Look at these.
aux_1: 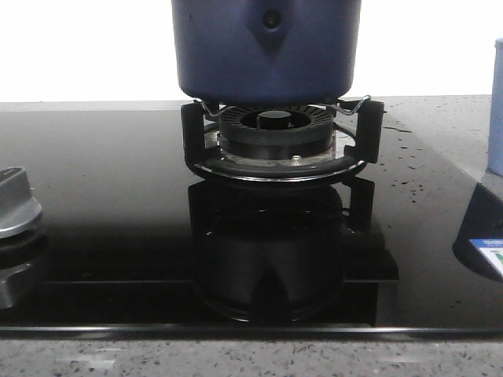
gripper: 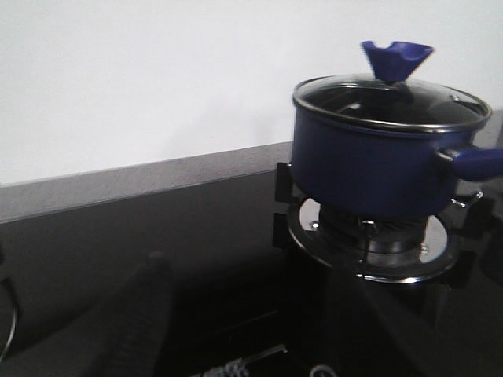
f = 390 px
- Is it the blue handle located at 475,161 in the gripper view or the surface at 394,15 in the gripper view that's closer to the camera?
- Should be the blue handle located at 475,161 in the gripper view.
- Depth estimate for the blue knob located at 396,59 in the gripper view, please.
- It's 32.2 cm away.
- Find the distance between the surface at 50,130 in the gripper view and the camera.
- It's 49.7 cm away.
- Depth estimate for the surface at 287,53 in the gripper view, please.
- I'd say 59.7 cm.
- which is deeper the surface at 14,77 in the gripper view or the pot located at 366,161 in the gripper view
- The surface at 14,77 in the gripper view is the farther one.
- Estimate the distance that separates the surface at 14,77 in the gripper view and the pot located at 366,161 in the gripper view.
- 41.1 cm or so.
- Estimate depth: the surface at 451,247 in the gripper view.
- It's roughly 38.8 cm from the lens.
